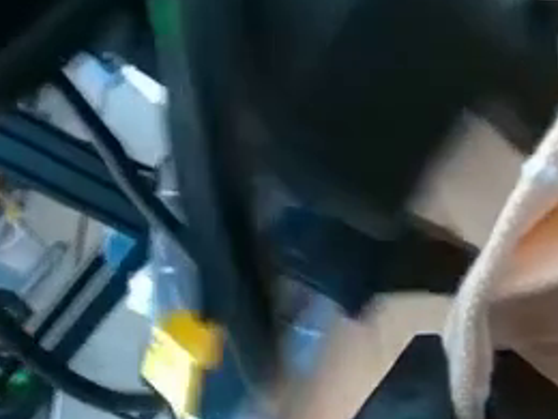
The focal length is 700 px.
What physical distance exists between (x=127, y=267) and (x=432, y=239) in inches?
15.65

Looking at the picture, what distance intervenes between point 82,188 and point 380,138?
0.418m

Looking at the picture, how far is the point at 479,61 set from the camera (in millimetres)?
113

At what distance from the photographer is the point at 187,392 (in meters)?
0.170

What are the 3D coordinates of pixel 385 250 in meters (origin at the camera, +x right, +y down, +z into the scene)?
(0.027, 0.010, 0.171)

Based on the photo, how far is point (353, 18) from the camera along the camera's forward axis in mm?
112

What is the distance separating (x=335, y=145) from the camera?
0.395ft

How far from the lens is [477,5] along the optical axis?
0.364 ft

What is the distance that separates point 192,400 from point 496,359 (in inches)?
3.96

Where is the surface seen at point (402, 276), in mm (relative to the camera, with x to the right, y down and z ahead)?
(31, 17, 173)

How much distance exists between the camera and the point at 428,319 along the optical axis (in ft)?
0.840

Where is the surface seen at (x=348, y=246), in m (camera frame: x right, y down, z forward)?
(0.018, 0.009, 0.171)

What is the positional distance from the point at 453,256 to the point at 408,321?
0.093m

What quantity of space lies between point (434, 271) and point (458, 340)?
0.084 meters

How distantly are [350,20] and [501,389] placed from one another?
0.063 metres

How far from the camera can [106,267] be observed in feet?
1.799

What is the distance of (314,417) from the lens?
28.6 cm

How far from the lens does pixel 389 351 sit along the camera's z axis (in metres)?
0.266
